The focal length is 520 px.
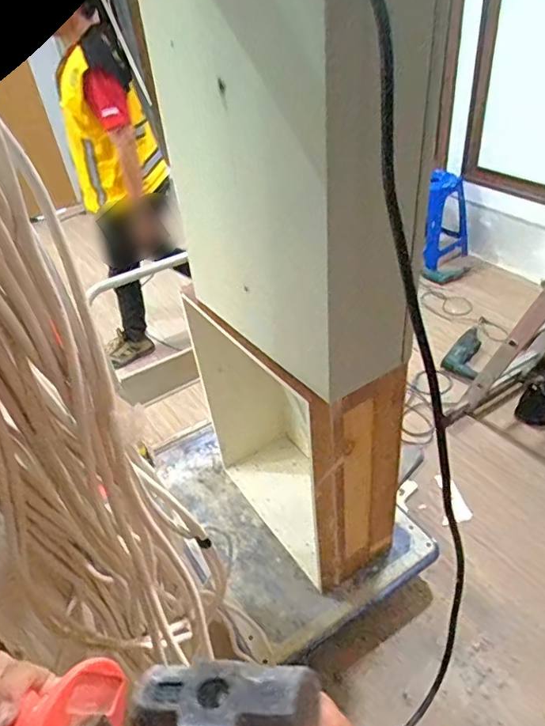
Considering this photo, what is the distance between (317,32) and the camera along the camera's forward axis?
598 mm

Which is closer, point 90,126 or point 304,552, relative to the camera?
point 304,552

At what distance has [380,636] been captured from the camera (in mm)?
1505

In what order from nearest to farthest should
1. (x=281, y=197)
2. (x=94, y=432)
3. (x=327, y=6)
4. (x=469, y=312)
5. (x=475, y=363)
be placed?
1. (x=94, y=432)
2. (x=327, y=6)
3. (x=281, y=197)
4. (x=475, y=363)
5. (x=469, y=312)

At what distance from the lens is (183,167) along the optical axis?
1.017 m

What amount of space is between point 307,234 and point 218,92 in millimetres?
269

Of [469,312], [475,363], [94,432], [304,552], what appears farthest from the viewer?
[469,312]

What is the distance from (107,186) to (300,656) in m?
1.809

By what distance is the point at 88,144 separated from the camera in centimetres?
202.0

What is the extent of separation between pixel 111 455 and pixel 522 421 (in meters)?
1.952

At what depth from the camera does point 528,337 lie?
1.856 meters

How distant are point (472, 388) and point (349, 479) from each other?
1.309 m

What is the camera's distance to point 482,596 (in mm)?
1538

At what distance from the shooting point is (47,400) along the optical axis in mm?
475

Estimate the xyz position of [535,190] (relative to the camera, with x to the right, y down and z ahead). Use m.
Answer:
(1.181, -0.773, 2.347)

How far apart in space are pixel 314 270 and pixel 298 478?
0.919m

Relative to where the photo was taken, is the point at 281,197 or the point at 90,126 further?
the point at 90,126

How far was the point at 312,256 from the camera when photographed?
0.802 metres

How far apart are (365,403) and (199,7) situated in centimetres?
71.7

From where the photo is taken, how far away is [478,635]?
1.439 meters

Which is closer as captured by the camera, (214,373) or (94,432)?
(94,432)

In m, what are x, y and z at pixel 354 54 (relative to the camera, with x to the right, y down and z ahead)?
(0.093, -0.346, 0.597)

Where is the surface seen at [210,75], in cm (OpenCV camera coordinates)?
(-9.6, -44.6, 83.0)
